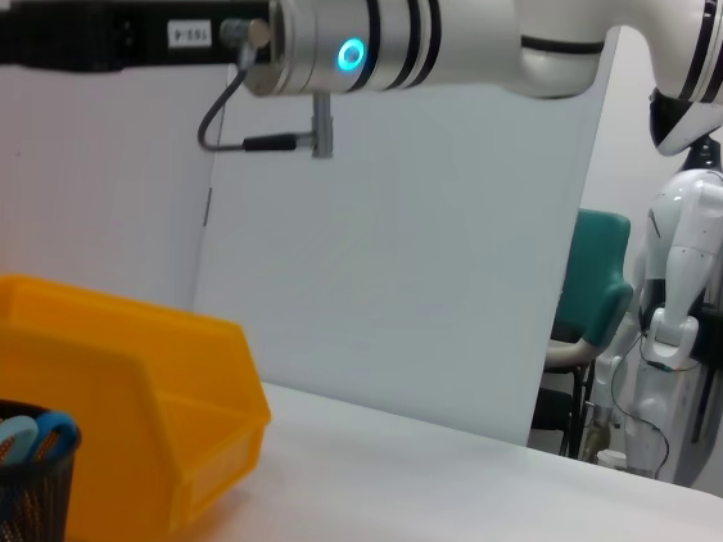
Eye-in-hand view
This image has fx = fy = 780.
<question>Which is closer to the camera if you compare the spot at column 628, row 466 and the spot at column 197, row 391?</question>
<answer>spot at column 197, row 391</answer>
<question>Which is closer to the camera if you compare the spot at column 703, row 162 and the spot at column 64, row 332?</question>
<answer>spot at column 64, row 332</answer>
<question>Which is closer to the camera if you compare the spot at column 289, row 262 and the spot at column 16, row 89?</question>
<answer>spot at column 16, row 89</answer>
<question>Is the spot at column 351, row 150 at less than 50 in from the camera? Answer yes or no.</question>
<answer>Yes</answer>
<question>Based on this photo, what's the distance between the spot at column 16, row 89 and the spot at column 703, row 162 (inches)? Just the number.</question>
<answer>73</answer>
